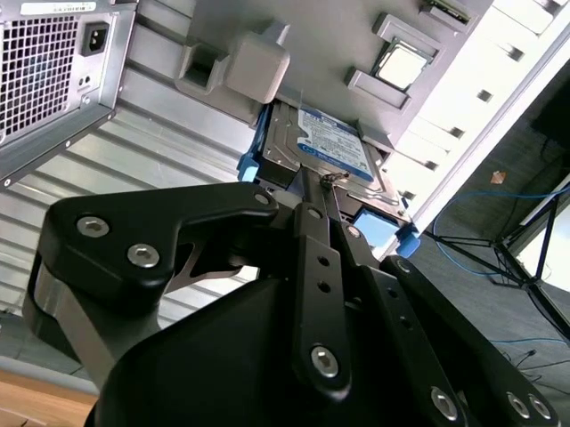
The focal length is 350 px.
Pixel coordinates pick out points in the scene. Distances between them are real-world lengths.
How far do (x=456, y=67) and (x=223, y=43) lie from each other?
206 millimetres

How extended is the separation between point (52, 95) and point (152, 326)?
0.827 feet

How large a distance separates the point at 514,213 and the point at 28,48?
1.503m

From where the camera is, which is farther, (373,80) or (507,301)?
(507,301)

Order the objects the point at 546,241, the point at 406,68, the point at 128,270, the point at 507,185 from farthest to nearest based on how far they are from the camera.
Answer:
the point at 507,185 > the point at 546,241 > the point at 406,68 > the point at 128,270

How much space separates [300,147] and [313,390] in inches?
7.32

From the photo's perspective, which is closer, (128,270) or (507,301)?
(128,270)

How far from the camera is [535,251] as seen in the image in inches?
48.04

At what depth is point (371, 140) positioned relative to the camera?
0.307 metres

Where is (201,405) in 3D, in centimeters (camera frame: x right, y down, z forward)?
(-1.3, 3.0, 5.4)

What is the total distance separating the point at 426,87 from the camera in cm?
31.5

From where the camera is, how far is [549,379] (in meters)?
1.871

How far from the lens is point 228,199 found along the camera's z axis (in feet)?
0.343

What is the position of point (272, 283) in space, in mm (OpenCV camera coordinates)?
(-3, 18, 88)

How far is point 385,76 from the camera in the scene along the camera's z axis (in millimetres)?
306

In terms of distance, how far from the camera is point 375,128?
33.6 cm

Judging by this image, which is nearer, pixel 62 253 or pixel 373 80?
pixel 62 253

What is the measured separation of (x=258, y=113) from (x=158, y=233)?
0.235m

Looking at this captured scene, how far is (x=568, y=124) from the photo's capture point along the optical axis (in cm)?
102.8

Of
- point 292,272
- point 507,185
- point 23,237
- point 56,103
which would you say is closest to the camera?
point 292,272

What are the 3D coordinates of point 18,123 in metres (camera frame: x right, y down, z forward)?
(-0.172, -0.057, 0.225)

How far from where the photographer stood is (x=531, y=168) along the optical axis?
1.229m

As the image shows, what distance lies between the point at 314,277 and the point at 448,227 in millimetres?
1441
